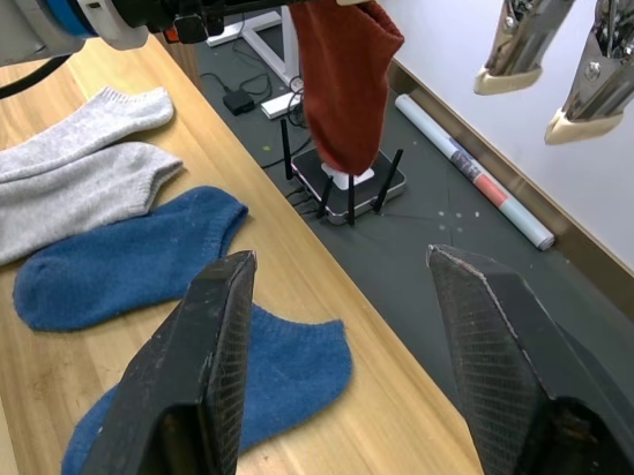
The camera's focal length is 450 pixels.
Q: In the real world, how long is the blue sock @ 87,279?
A: Around 17.5 centimeters
